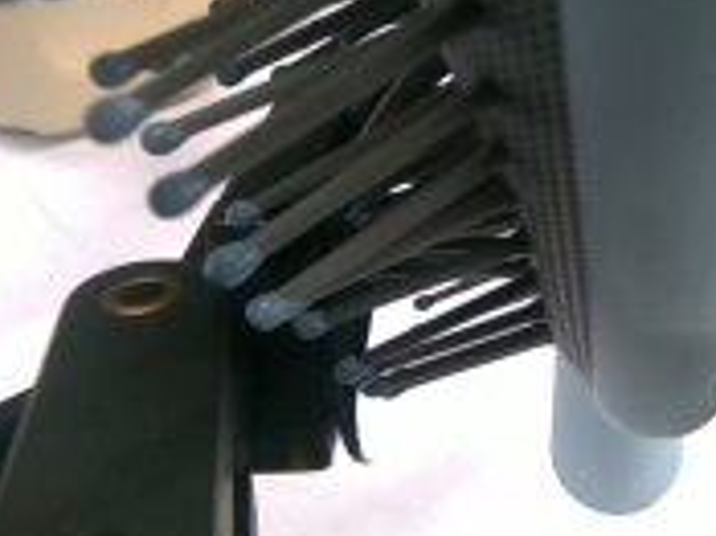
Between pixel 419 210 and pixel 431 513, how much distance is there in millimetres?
175

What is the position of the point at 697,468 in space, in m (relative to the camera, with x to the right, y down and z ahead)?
(0.104, 0.062, 0.265)

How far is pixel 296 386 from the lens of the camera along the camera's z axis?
0.298 feet

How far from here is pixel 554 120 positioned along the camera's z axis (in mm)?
63

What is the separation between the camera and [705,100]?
0.180ft

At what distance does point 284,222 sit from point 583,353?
0.033 metres

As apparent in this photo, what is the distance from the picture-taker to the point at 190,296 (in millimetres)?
83

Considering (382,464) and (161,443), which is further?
(382,464)

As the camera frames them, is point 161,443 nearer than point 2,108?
Yes

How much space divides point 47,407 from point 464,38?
1.64 inches

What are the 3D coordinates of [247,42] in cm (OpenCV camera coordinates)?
(-0.8, -1.6, 6.5)

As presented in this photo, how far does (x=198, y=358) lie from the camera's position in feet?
0.245

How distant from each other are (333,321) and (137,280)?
19 millimetres

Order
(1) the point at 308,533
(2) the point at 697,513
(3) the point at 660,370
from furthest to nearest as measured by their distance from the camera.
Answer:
(2) the point at 697,513 → (1) the point at 308,533 → (3) the point at 660,370

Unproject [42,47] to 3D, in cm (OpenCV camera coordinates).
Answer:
(-8.1, -5.8, 24.1)

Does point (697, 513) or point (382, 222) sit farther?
point (697, 513)

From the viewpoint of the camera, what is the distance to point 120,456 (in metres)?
0.066

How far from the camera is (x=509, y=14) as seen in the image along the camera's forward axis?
6.0cm

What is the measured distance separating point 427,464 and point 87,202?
0.404ft

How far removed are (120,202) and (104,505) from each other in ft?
0.721

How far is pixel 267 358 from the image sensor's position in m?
0.090

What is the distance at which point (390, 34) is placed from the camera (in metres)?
0.064

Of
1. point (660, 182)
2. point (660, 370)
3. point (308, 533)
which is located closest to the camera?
point (660, 182)
